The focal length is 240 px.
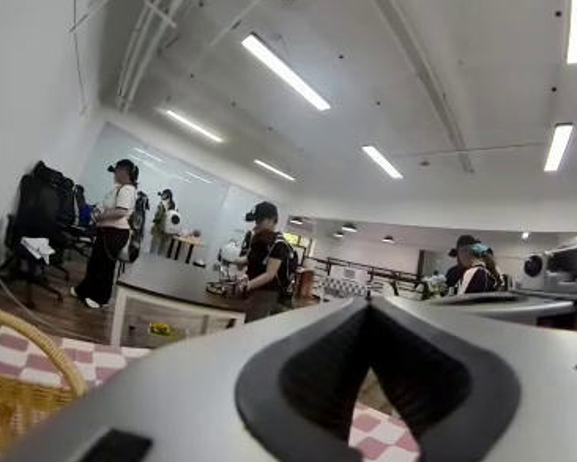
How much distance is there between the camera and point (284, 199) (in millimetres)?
6108

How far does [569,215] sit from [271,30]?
5.655m

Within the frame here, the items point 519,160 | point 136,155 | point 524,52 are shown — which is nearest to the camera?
point 524,52

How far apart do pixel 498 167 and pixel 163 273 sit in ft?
17.370

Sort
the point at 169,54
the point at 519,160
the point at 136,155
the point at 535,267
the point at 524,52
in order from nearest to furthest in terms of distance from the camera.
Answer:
the point at 535,267, the point at 524,52, the point at 519,160, the point at 169,54, the point at 136,155

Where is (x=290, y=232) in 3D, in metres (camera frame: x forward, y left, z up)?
(5.989, -0.053, -0.042)

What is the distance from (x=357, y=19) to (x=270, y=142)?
3.902 meters

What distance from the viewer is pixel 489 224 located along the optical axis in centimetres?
342.2

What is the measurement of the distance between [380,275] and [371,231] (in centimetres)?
103.6

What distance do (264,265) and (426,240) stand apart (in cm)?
400.7

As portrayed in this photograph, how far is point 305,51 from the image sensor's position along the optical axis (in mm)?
2536

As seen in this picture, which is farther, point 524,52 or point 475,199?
point 475,199

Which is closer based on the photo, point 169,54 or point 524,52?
point 524,52

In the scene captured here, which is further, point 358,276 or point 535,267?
point 358,276

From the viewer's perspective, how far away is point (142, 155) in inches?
179.89

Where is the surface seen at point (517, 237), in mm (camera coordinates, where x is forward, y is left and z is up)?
(3454, -4517, -389)

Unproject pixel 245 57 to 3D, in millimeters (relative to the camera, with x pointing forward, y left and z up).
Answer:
(3039, 792, 2502)

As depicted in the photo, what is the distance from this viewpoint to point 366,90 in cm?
288.9

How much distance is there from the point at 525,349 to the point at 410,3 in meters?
2.552

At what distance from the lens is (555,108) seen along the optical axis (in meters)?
1.441

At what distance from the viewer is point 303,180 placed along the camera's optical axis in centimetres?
632.9

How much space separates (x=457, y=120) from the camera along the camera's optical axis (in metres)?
2.578

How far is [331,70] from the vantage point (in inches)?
107.40
